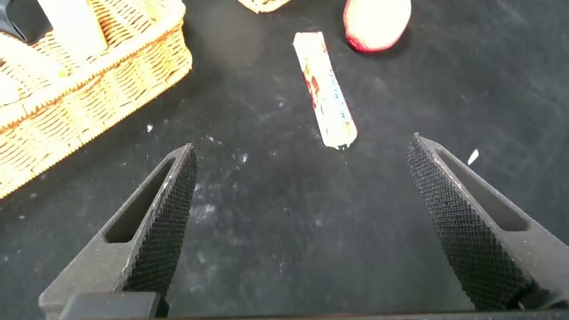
Now determine: the reddish peach or the wicker basket, which is farther from the camera? Answer in a sentence.
Answer:
Of the reddish peach and the wicker basket, the camera is farther from the reddish peach.
For a two-finger grasp, how wide is the candy stick? Answer in a sentence.
Answer:
The width across the candy stick works out to 28 mm.
depth from camera for the candy stick
Answer in a sentence.
Answer:
The candy stick is at a depth of 279 mm.
